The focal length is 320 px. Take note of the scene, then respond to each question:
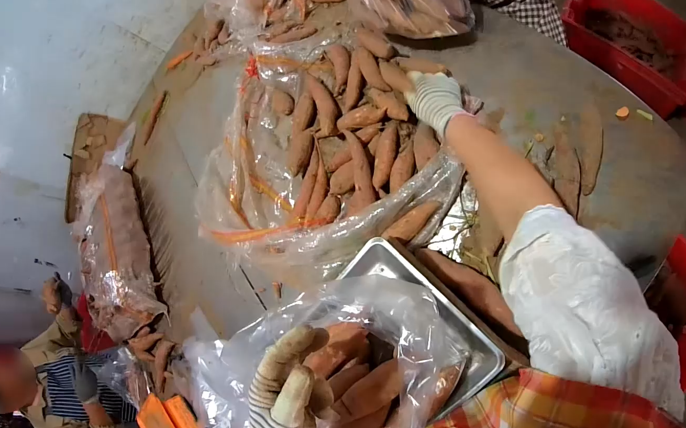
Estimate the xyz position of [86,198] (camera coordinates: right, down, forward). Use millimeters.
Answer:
(-884, -34, 851)

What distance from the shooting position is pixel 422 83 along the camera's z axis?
47.4 cm

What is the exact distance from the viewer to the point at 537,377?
17.7cm

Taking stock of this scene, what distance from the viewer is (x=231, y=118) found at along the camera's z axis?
0.76 meters

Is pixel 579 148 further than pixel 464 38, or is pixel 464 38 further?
pixel 464 38

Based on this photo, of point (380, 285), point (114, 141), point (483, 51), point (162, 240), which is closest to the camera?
point (380, 285)

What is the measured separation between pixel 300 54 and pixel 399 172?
43.1cm

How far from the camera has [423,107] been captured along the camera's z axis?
0.47 metres

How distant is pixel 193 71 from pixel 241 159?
0.57m

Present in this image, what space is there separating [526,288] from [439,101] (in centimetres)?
31.6

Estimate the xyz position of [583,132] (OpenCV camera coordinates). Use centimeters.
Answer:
(37.3, -11.7, 38.1)

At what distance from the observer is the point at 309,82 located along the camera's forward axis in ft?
2.23

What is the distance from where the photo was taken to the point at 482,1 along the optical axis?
1.704 ft

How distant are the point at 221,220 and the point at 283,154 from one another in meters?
0.20

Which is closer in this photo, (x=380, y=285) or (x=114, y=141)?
(x=380, y=285)

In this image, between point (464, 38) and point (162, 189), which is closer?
point (464, 38)

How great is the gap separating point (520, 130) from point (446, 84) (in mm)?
150

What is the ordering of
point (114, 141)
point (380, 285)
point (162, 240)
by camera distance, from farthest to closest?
1. point (114, 141)
2. point (162, 240)
3. point (380, 285)

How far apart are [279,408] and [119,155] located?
139.0 cm

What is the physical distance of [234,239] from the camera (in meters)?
0.64

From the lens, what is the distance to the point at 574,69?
42.3cm

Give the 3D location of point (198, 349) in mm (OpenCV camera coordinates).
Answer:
(-367, 353, 713)

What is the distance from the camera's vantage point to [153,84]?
1172 mm
